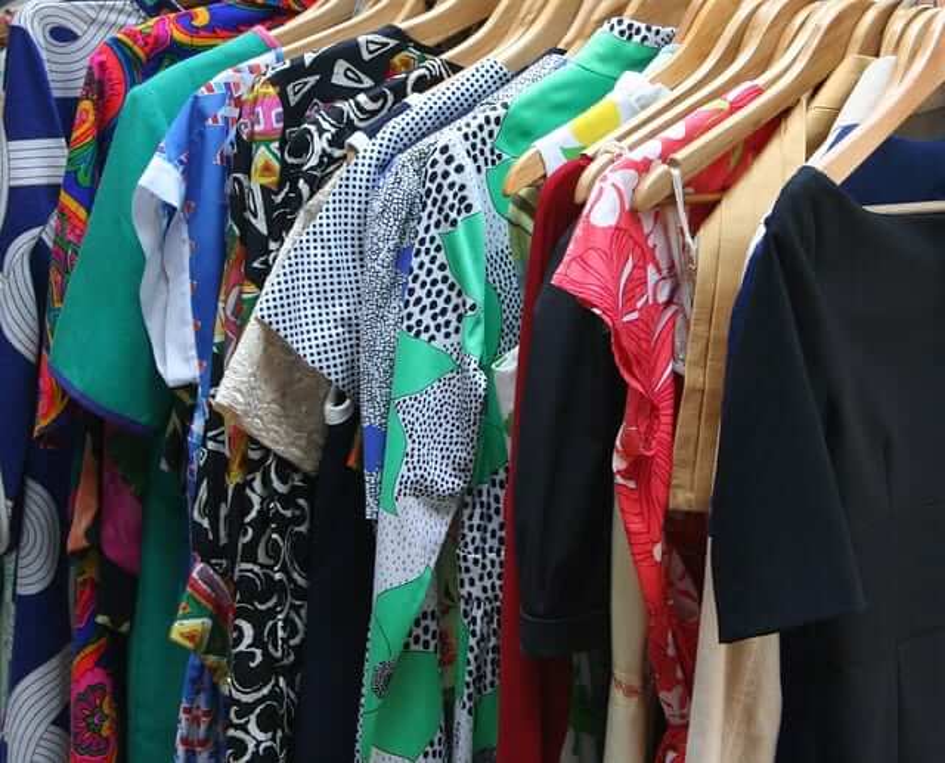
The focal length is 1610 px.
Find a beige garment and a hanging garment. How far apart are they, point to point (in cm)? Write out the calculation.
Beige garment: at (727, 282), depth ~ 139.4 cm
Hanging garment: at (648, 360), depth ~ 141.5 cm
Offset in the image plane ~ 9.4 cm
Depth offset = 141.5 - 139.4 = 2.1 cm
Straight-line distance = sqrt(offset in the image plane**2 + depth offset**2) = sqrt(9.4**2 + 2.1**2) = 9.6 cm
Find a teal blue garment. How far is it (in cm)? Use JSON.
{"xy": [118, 257], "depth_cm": 186.9}
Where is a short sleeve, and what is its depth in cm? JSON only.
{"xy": [780, 458], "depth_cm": 127.4}
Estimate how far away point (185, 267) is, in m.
1.86
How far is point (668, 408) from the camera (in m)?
1.41
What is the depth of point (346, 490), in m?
1.74
